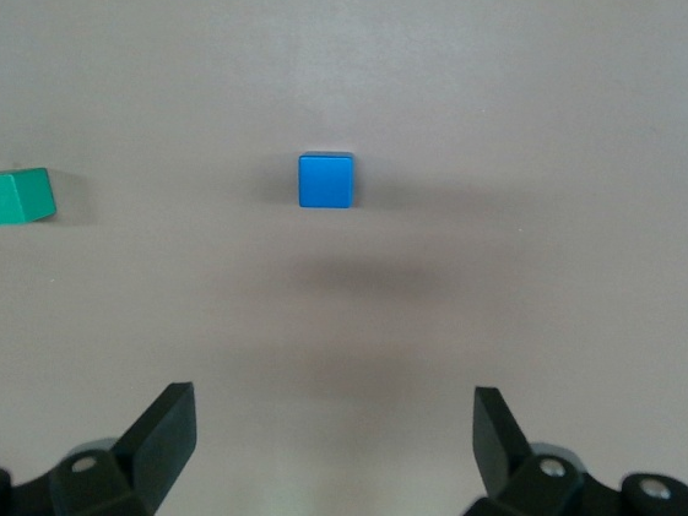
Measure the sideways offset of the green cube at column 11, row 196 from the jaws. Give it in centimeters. left 33.0 centimeters
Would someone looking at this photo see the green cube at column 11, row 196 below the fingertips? no
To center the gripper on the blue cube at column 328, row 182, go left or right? left
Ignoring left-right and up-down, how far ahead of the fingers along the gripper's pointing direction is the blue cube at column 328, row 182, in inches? about 11.6 inches
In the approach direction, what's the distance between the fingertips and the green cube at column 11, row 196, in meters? about 0.298 meters
